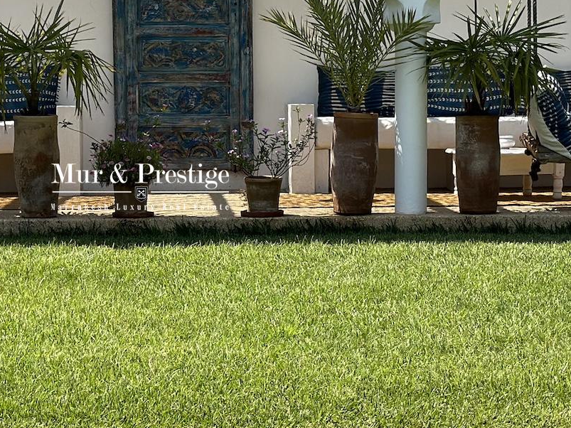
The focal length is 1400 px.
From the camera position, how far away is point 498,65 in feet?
29.6

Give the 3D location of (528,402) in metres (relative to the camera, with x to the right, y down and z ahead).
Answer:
(0.81, 0.63, 4.81)

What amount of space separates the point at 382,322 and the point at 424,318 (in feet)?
0.66

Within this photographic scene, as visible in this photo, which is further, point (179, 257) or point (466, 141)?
point (466, 141)

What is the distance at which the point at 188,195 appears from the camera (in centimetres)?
1110

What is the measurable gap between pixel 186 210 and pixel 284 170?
4.39ft

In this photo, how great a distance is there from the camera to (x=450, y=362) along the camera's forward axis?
5335mm

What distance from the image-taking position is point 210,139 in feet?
40.0

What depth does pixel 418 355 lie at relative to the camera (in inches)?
215

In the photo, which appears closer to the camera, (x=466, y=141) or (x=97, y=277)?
(x=97, y=277)

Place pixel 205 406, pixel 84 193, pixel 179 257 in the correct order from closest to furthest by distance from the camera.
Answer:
pixel 205 406, pixel 179 257, pixel 84 193

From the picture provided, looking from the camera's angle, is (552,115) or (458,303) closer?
(458,303)

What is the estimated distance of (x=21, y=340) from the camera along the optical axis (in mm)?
5641

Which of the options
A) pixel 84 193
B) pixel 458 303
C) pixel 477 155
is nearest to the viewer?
pixel 458 303

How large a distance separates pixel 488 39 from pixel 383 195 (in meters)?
2.56

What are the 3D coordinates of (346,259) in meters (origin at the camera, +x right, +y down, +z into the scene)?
(0.33, 0.25, 7.72)

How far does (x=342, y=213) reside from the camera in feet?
30.6

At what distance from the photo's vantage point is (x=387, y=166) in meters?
11.8

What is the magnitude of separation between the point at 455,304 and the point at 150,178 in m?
3.35

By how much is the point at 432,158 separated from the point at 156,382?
7243 mm

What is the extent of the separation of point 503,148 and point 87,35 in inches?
147

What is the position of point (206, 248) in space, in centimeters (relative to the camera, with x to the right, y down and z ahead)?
(-46, 20, 817)

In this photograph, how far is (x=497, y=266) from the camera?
7.51 meters
